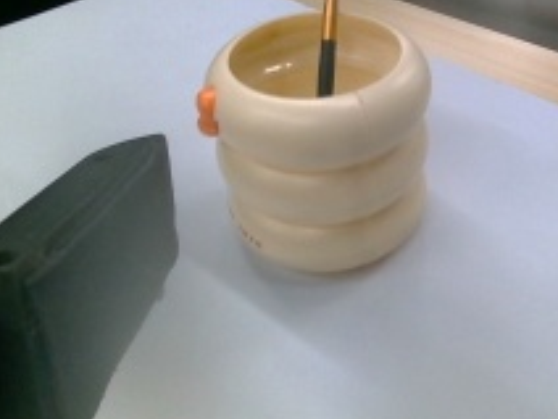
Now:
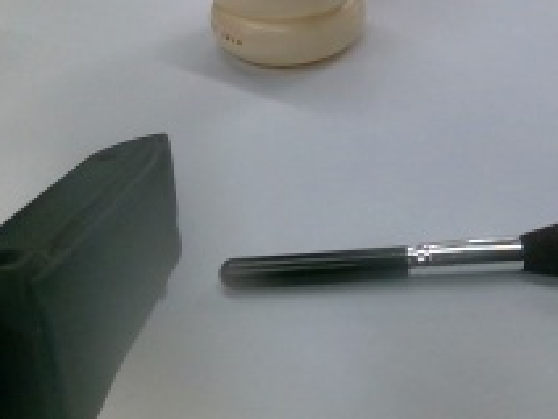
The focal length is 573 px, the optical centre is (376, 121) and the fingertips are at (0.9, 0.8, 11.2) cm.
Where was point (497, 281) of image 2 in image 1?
out of view
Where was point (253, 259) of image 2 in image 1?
out of view
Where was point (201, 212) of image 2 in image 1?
out of view
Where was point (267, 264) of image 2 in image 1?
out of view
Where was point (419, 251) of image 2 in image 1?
out of view
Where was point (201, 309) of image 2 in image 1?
out of view
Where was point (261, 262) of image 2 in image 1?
out of view
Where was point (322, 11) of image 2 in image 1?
[368, 214]
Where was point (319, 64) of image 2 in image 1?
[365, 270]
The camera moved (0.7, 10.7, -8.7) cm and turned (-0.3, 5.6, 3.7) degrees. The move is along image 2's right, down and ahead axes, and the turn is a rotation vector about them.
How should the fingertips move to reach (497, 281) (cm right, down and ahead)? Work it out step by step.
Match in image 1: out of view, so can't triangulate
Estimated depth ≈ 22.7 cm
Right of the camera = (x - centre x) · depth / focal length = (497 - 376) · 22.7 / 573 = 4.8 cm
Down from the camera = (y - centre y) · depth / focal length = (281 - 121) · 22.7 / 573 = 6.3 cm
From the fingertips = (right, down, depth) - fingertips = (4.8, 6.3, 22.7) - (0.9, 0.8, 11.2) = (3.9, 5.5, 11.5) cm
Between the fingers? no
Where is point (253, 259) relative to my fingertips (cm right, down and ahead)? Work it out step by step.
Match in image 1: out of view, so can't triangulate
Estimated depth ≈ 22.8 cm
Right of the camera = (x - centre x) · depth / focal length = (253 - 376) · 22.8 / 573 = -4.9 cm
Down from the camera = (y - centre y) · depth / focal length = (259 - 121) · 22.8 / 573 = 5.5 cm
From the fingertips = (right, down, depth) - fingertips = (-4.9, 5.5, 22.8) - (0.9, 0.8, 11.2) = (-5.8, 4.7, 11.6) cm
Between the fingers? no
